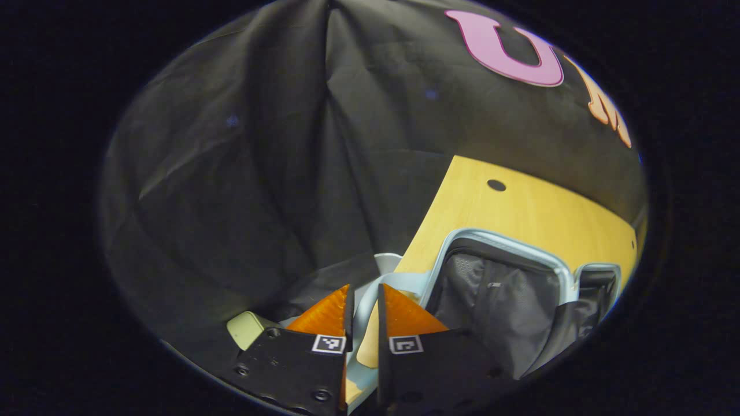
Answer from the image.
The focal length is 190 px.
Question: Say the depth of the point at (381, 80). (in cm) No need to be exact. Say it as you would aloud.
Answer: thirty-seven centimetres

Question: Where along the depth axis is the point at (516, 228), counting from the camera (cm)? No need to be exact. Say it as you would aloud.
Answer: twenty-eight centimetres

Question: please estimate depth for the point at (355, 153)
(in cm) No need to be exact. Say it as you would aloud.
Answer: fifty-nine centimetres

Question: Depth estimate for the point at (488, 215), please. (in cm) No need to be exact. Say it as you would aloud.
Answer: thirty-two centimetres

